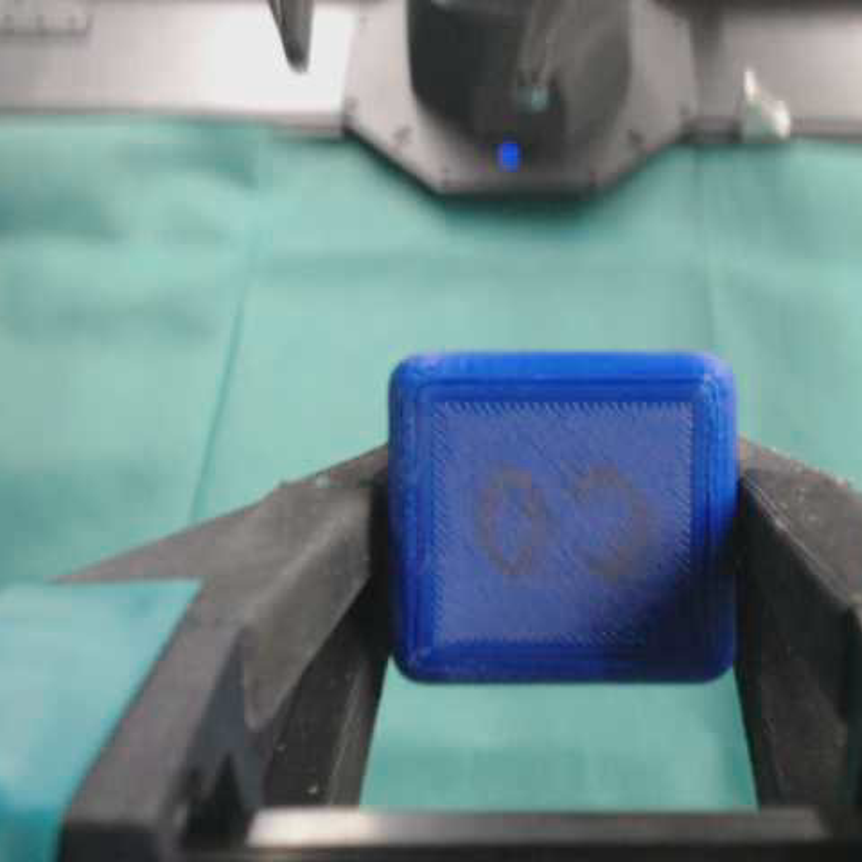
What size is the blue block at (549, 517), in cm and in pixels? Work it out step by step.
Physical span ≈ 4.1 cm
Edges: (390, 517), (731, 517)
Apparent span = 731 − 390 = 341 px
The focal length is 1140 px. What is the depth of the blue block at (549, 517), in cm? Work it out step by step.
Distance = focal length × physical span ÷ apparent span = 1140 × 4.1 ÷ 341 = 13.7 cm
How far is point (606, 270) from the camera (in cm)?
59.7
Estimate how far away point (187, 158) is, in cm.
63.3
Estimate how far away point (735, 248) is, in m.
0.608
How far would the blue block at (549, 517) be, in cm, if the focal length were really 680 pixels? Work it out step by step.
Distance = focal length × physical span ÷ apparent span = 680 × 4.1 ÷ 341 = 8.2 cm
